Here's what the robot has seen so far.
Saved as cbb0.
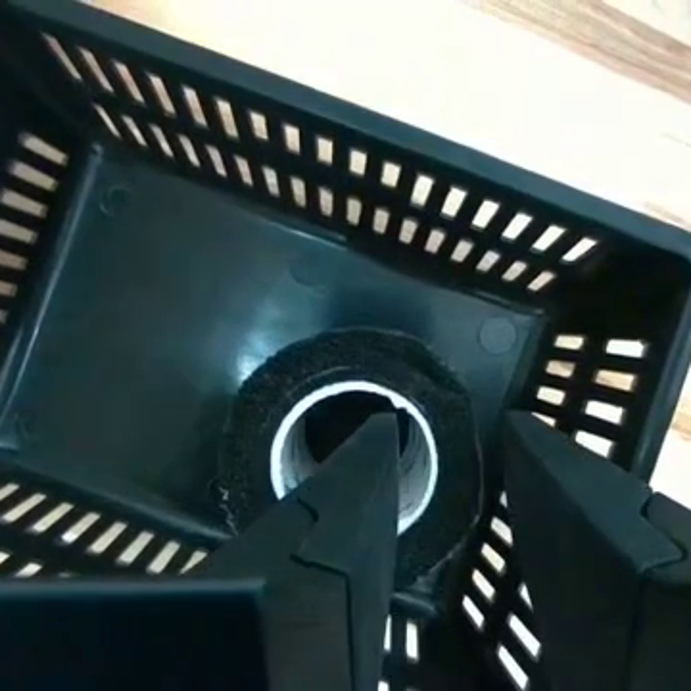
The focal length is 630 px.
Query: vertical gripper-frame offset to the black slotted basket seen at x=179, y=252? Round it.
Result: 2cm up.
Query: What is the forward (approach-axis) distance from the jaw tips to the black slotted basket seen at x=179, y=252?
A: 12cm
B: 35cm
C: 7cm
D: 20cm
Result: C
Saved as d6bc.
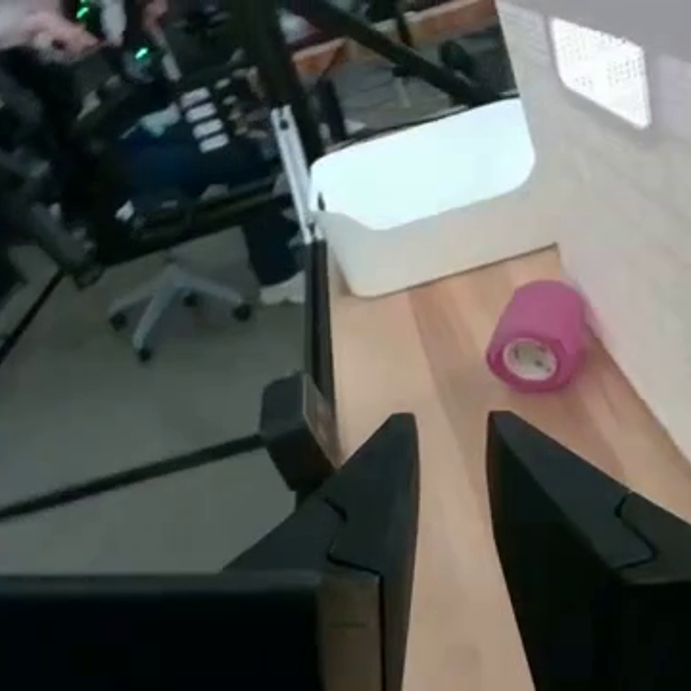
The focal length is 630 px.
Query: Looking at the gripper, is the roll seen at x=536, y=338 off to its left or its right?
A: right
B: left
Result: A
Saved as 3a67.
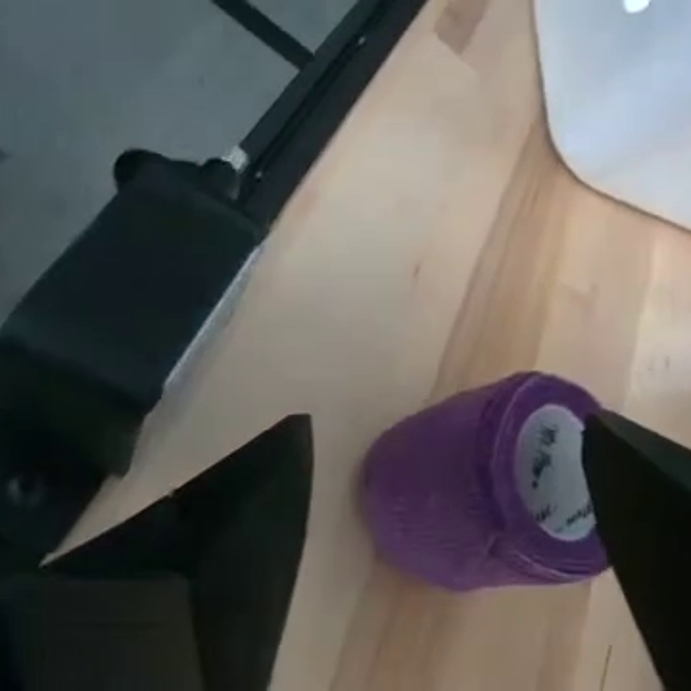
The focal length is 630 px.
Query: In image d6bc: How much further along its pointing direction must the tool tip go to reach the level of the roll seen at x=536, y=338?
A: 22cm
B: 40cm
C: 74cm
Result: A
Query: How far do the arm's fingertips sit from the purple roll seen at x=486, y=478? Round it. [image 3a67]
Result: 2cm.
